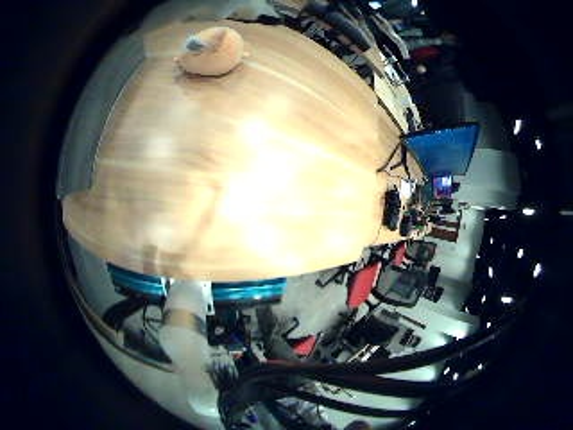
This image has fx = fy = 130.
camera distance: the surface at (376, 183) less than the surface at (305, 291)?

yes

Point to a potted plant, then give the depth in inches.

no potted plant visible

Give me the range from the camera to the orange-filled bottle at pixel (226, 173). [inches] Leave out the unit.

not found

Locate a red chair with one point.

(366, 287)

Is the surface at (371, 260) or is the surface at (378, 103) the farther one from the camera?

surface at (371, 260)

